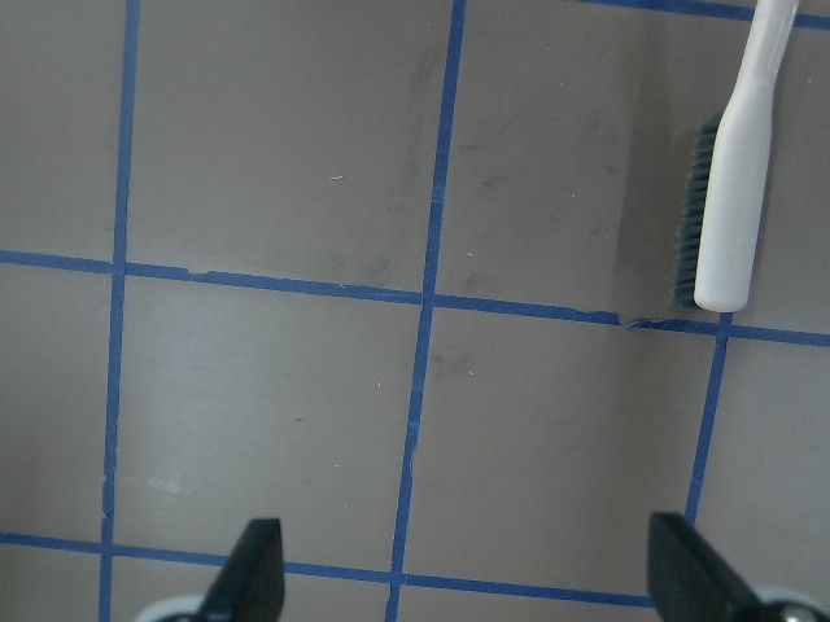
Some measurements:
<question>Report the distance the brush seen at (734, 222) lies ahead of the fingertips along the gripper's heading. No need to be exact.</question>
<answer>10 inches</answer>
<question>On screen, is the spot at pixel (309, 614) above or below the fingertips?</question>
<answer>below</answer>
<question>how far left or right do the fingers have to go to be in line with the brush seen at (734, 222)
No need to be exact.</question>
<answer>right: 8 inches</answer>
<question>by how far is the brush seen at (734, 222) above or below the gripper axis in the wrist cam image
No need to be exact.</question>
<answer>up: 4 inches</answer>
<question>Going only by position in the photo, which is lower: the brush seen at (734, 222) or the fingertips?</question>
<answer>the fingertips</answer>
